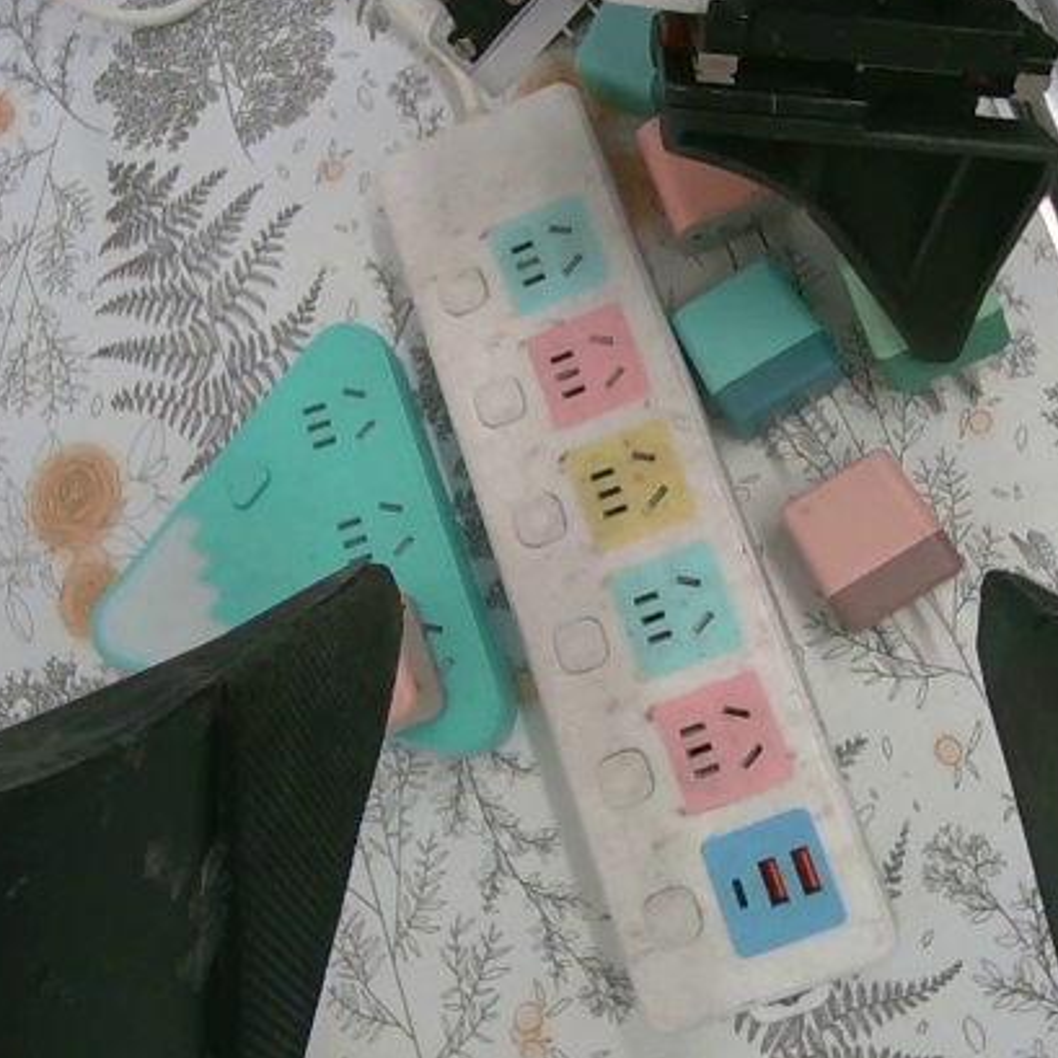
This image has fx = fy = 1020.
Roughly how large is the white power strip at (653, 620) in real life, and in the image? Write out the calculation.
Physical size ~ 29.6 cm
Opposite edges: (486, 118), (779, 997)
Size in the image = sqrt((779 - 486)**2 + (997 - 118)**2) = 927 px
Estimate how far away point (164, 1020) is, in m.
0.085
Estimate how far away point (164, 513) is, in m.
0.379
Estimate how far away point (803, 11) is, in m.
0.223
